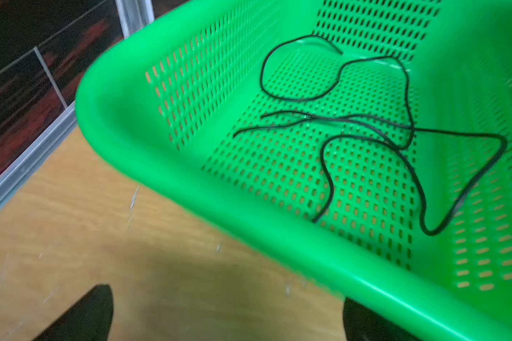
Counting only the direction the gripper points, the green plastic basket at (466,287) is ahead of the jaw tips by 3.1 centimetres.
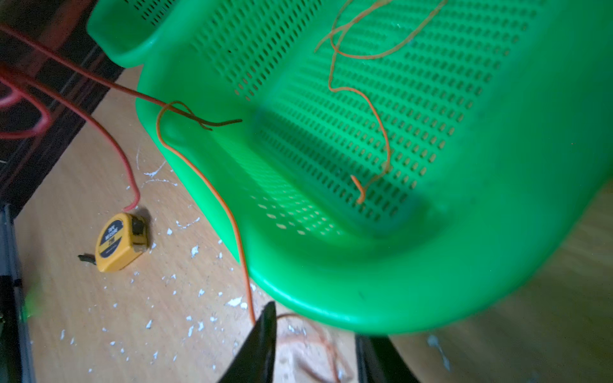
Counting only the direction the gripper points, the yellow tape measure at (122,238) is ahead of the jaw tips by 13.3 centimetres.
